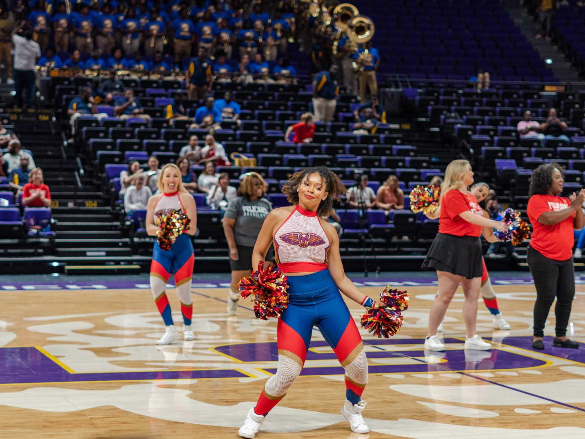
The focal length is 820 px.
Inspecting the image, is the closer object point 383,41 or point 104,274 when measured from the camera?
point 104,274

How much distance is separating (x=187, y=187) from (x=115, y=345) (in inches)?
290

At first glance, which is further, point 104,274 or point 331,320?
point 104,274

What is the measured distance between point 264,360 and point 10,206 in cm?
825

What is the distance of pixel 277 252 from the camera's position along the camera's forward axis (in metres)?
5.03

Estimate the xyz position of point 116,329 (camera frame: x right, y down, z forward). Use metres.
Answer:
(-1.90, 1.18, 8.83)

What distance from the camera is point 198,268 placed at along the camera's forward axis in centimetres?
1473

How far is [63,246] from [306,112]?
7228 mm

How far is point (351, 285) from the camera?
508cm

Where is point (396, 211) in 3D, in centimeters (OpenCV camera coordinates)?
(199, -15, 1569)

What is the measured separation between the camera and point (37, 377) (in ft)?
20.8

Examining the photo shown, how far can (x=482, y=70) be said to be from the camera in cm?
2449

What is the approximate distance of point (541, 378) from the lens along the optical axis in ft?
21.7

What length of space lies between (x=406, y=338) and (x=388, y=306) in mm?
3772

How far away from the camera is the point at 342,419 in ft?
17.3

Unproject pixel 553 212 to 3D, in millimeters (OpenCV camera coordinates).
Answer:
(2413, -66, 7579)

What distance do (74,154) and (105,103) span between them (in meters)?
1.42

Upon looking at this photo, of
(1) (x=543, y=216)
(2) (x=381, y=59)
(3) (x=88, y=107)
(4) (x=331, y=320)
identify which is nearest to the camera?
(4) (x=331, y=320)

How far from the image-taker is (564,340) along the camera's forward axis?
803 cm

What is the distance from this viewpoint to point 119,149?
16.3 meters

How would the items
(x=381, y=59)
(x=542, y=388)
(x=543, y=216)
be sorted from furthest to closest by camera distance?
(x=381, y=59) > (x=543, y=216) > (x=542, y=388)

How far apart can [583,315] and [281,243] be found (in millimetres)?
6634

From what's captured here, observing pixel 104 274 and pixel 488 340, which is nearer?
pixel 488 340
